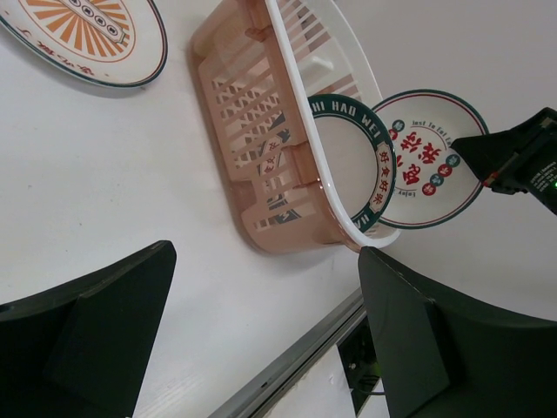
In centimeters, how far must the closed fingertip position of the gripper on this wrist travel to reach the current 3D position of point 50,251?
22.4

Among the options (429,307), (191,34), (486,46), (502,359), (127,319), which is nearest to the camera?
(502,359)

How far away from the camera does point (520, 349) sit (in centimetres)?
4.9

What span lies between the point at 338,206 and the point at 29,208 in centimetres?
27.6

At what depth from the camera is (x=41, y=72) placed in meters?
0.32

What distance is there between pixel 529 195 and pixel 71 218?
82.0cm

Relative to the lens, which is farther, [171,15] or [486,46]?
[486,46]

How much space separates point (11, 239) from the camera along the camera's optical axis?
26.0cm

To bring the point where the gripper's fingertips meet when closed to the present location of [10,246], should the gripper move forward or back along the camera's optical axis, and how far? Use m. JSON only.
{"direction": "forward", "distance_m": 0.109}

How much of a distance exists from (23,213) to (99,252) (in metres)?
0.07

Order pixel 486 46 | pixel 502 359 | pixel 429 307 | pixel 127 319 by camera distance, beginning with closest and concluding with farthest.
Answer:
pixel 502 359 → pixel 429 307 → pixel 127 319 → pixel 486 46

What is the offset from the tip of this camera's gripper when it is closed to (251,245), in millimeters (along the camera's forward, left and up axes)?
(332, 31, -29)

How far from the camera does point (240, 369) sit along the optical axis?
0.41 meters

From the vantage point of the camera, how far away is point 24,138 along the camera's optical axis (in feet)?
0.94

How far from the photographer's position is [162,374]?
328 millimetres

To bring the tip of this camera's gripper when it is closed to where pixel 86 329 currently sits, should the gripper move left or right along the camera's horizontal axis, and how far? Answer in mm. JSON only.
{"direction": "left", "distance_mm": 42}

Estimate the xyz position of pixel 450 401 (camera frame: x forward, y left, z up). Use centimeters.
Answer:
(7.2, -3.7, -4.0)

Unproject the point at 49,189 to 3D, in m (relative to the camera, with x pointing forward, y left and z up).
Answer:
(0.291, 0.197, 0.020)

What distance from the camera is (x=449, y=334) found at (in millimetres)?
70

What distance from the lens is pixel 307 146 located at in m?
0.36

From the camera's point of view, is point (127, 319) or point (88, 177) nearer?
point (127, 319)

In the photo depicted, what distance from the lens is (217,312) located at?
401 mm

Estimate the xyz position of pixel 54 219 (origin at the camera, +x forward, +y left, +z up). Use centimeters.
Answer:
(28.8, 19.1, -0.6)

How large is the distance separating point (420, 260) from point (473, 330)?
85.9 cm

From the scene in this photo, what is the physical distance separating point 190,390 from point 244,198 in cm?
23.2

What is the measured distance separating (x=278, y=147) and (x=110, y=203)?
0.605 ft

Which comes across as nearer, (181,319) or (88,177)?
(88,177)
